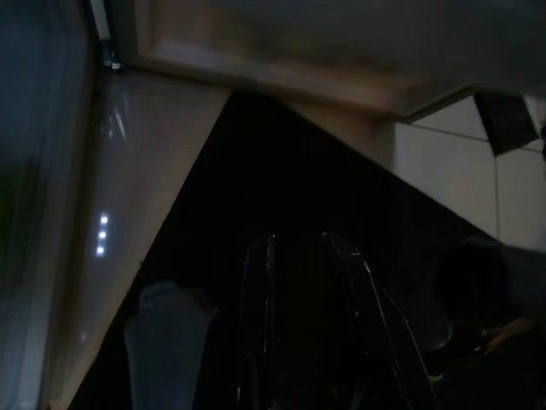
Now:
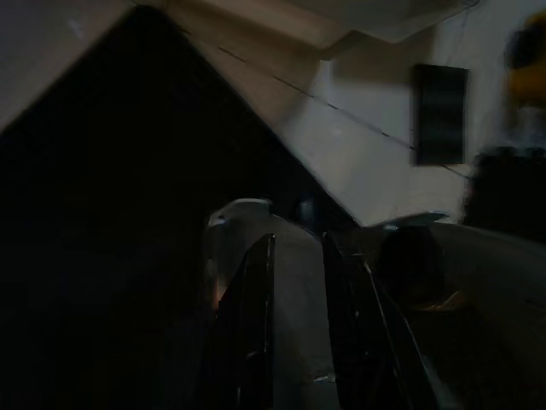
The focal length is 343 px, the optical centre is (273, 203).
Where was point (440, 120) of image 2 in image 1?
[499, 105]
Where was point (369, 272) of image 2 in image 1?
on the gripper
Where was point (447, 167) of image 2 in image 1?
[518, 146]
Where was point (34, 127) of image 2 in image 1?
[170, 224]
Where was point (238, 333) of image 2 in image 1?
on the gripper
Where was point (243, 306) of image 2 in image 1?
on the gripper
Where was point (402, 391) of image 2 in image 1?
on the gripper
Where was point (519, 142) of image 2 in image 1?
out of view
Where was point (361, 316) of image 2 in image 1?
on the gripper
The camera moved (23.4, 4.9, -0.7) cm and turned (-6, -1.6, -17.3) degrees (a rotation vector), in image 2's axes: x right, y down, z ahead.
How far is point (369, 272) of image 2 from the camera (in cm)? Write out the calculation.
Match in image 1: it moves with the camera, so can't triangulate
Estimated depth ≈ 8.6 cm
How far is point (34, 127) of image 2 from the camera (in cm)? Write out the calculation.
Match in image 1: (170, 224)
Lens distortion: small
Without the rotation = (170, 224) rotated by (6, 1.6, 17.3) degrees = (184, 159)
Disparity in x = 184 - 34 = 150 px
Pixels from centre = 184 - 273 = -89 px
Depth = (focal length * move right - pixels from centre * move ahead) / disparity = (343 * 23.4 - (-89) * (-0.7)) / 150 = (8026.2 - 62.3) / 150 = 7963.9 / 150 = 53.1 cm
